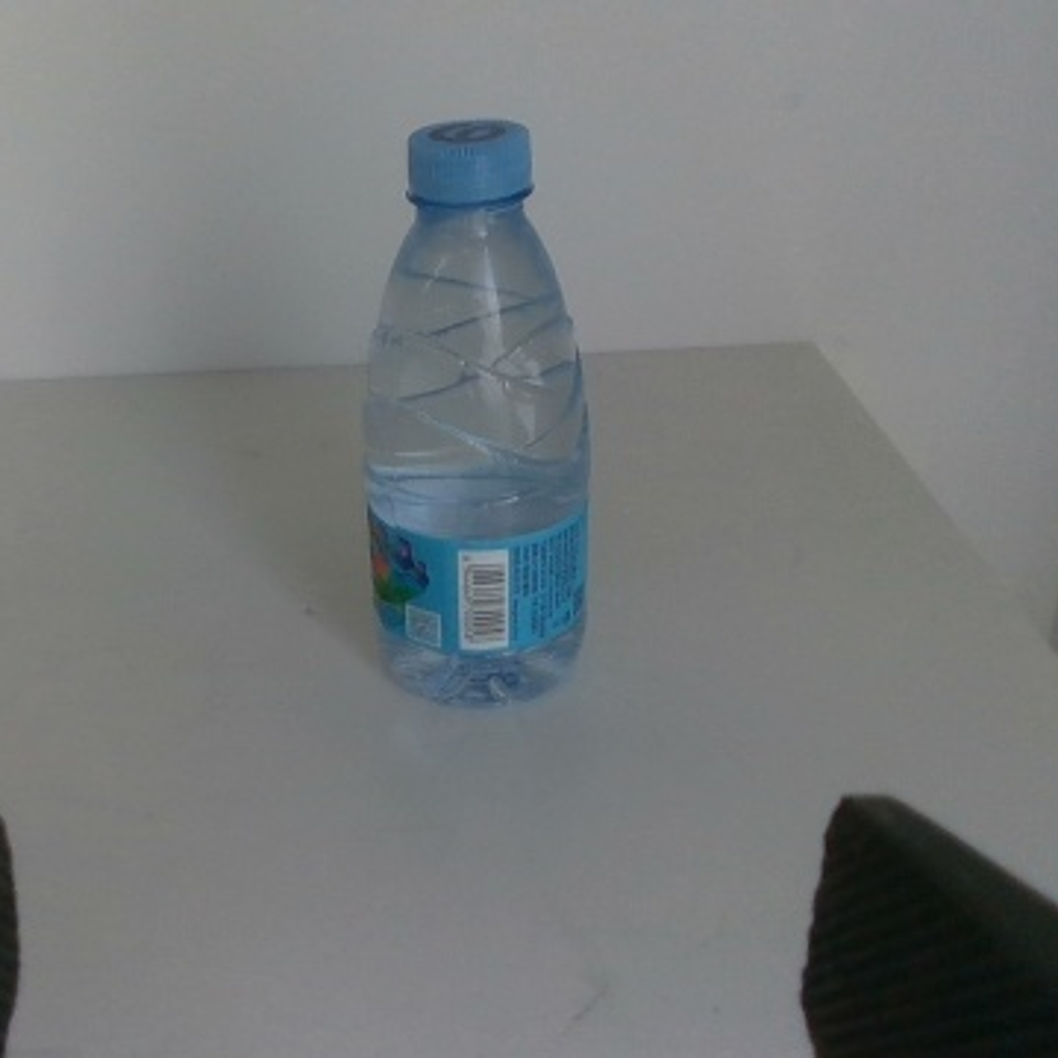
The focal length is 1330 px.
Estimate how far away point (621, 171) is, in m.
0.593
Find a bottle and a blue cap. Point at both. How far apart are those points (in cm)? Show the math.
Bottle: pixel (474, 362), depth ~ 35.0 cm
Blue cap: pixel (468, 157), depth ~ 32.2 cm
Offset across the image ~ 4.7 cm
Depth offset = 35.0 - 32.2 = 2.8 cm
Straight-line distance = sqrt(offset across the image**2 + depth offset**2) = sqrt(4.7**2 + 2.8**2) = 5.5 cm
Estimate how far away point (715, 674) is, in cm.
41.1
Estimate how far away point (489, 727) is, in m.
0.396
